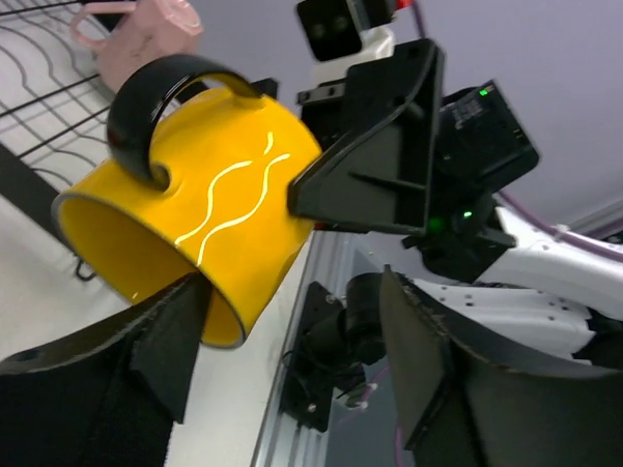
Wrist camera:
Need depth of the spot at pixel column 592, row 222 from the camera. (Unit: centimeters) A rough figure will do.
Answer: 65 centimeters
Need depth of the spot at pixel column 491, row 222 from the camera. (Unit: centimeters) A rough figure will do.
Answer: 35 centimeters
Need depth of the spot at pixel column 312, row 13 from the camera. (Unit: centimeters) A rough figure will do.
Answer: 25 centimeters
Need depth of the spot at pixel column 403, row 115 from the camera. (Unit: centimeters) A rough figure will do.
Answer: 20 centimeters
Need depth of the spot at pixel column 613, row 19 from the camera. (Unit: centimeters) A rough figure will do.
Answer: 51 centimeters
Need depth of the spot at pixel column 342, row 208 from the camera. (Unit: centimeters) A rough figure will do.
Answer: 17 centimeters
